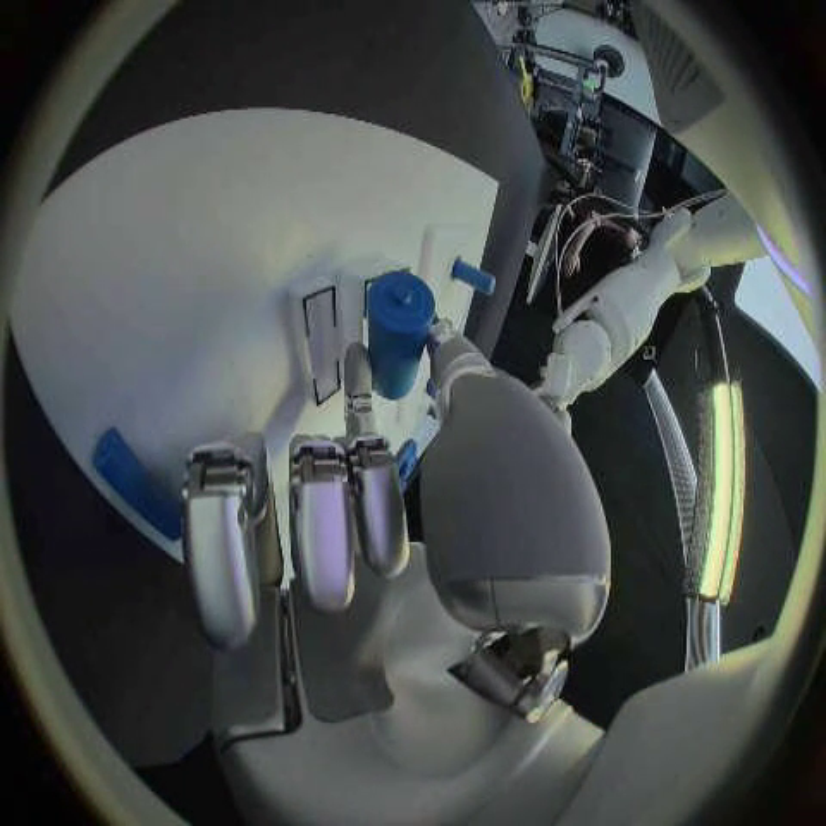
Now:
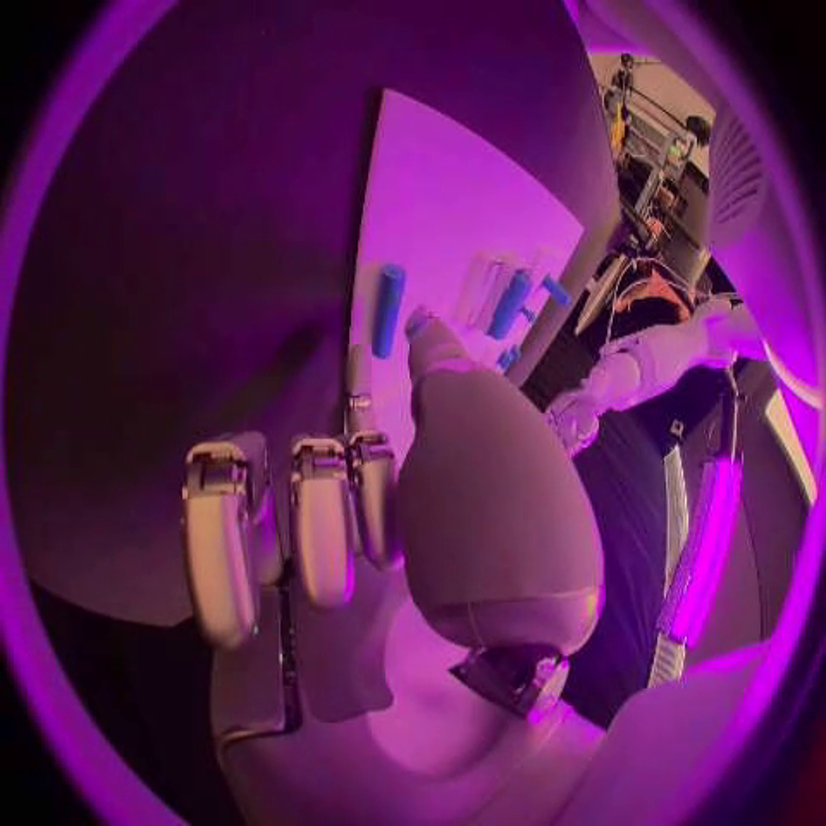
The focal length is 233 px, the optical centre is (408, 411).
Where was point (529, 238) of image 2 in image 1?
[396, 219]
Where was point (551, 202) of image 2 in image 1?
[421, 151]
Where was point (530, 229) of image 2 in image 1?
[393, 205]
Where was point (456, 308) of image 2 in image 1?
[293, 388]
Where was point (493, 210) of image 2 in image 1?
[274, 212]
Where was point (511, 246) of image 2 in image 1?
[362, 246]
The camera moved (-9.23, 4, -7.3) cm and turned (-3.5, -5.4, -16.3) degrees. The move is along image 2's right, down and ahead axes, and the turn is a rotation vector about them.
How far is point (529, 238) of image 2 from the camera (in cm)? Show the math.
Same point in image 1: (396, 219)
Lens distortion: too large to triangulate
Depth ≈ 19.8 cm
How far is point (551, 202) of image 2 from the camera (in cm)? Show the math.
Same point in image 1: (421, 151)
Lens distortion: too large to triangulate
Depth ≈ 18.0 cm
